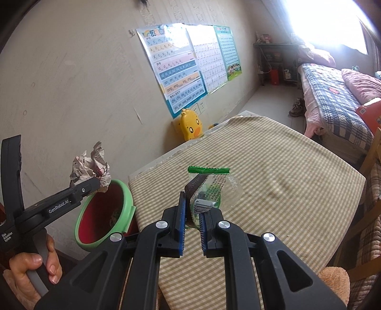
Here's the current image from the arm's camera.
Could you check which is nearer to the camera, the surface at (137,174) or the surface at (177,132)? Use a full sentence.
Of the surface at (137,174) and the surface at (177,132), the one in front from the camera's view is the surface at (137,174).
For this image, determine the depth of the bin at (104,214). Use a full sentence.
From where the picture was taken, the bin at (104,214) is about 456 mm away.
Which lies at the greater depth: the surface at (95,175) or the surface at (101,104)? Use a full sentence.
Comparing the surface at (95,175) with the surface at (101,104), the object at greater depth is the surface at (101,104).
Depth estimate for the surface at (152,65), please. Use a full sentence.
From the look of it, the surface at (152,65) is 627 mm from the camera.
